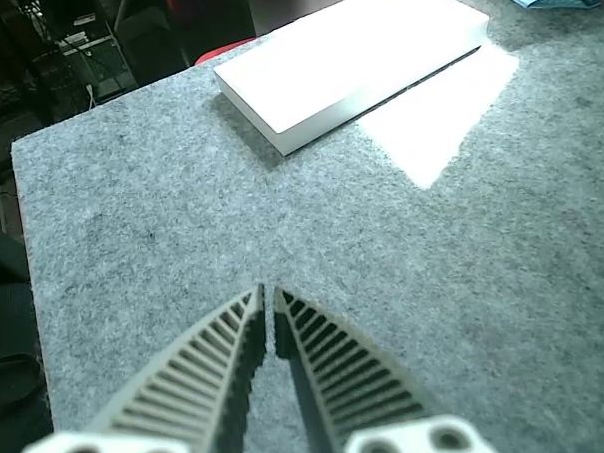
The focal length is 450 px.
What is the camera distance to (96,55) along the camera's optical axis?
1300 millimetres

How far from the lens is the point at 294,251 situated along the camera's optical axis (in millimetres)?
264

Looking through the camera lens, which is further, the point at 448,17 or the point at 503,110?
the point at 448,17

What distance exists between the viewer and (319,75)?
32.6 centimetres

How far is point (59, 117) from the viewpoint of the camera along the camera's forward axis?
1.491m

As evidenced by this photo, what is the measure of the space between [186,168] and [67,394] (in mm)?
159

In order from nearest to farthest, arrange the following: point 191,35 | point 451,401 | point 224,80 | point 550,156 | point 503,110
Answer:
point 451,401
point 550,156
point 503,110
point 224,80
point 191,35

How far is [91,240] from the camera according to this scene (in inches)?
11.54

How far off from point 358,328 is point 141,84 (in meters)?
1.426

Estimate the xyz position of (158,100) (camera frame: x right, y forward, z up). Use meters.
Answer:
(-0.119, 0.375, 0.105)

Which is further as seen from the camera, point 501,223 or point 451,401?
point 501,223

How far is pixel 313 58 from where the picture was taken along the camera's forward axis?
339 mm

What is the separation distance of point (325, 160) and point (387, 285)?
0.103 m

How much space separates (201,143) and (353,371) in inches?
10.59

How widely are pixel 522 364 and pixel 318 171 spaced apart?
16.2cm

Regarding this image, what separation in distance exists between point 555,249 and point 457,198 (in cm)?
5.8

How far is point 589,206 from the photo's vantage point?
0.823 ft

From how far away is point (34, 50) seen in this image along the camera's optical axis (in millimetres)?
1556

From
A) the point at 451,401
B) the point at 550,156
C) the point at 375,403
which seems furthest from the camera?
the point at 550,156

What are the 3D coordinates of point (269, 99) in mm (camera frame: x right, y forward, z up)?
(-23, 318, 90)

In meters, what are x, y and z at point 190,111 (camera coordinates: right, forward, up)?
(-0.089, 0.359, 0.092)

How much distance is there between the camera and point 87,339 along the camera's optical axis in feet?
0.819

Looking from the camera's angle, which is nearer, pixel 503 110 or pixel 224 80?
pixel 503 110
